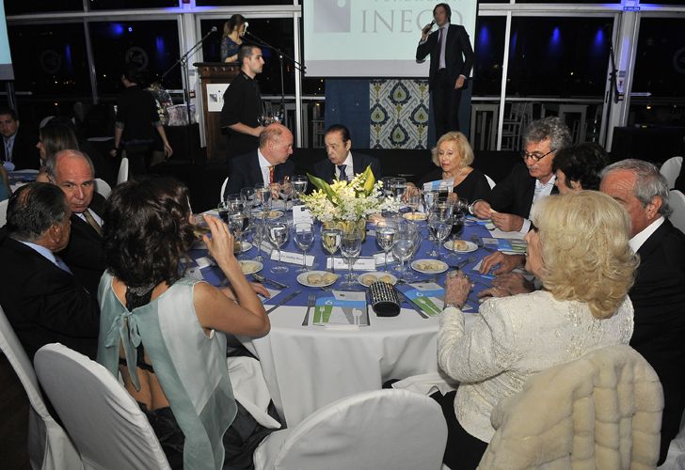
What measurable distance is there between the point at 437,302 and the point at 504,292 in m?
0.28

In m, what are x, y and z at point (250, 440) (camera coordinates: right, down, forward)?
(-0.34, 0.76, 1.89)

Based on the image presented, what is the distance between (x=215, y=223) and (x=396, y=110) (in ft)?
24.4

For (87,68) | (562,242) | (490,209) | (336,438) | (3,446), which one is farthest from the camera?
(87,68)

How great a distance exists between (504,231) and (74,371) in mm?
2400

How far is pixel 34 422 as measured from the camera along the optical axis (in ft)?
6.46

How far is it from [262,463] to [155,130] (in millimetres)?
5994

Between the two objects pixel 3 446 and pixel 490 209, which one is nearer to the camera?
pixel 3 446

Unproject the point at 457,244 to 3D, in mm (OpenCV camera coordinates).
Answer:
(613, 53, 2713)

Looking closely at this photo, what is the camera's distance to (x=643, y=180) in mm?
2076

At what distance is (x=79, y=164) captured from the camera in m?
2.80

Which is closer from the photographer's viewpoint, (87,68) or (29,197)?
(29,197)

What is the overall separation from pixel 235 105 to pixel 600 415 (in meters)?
5.03

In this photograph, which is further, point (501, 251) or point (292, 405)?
point (501, 251)

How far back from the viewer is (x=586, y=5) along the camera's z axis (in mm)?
8609

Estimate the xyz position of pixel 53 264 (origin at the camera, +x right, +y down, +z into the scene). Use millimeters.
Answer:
(-1099, 113, 1937)

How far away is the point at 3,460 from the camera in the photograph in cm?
246

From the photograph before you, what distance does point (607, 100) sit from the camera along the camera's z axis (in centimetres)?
908

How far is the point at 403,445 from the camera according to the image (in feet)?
4.05

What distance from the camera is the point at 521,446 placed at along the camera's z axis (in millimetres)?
1282

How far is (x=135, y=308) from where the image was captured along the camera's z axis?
1606 millimetres

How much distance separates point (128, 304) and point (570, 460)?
1.37 m

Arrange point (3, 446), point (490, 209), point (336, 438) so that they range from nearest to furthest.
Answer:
point (336, 438), point (3, 446), point (490, 209)
